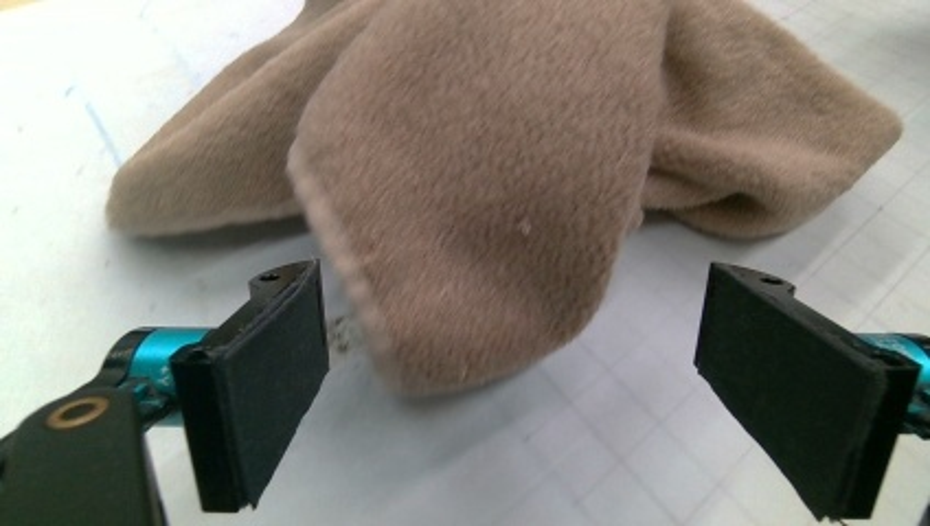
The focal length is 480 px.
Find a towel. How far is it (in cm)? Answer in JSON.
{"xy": [472, 130], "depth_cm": 13.0}
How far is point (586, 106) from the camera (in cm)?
12.9
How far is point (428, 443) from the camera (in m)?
0.155
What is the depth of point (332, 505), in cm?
14.5
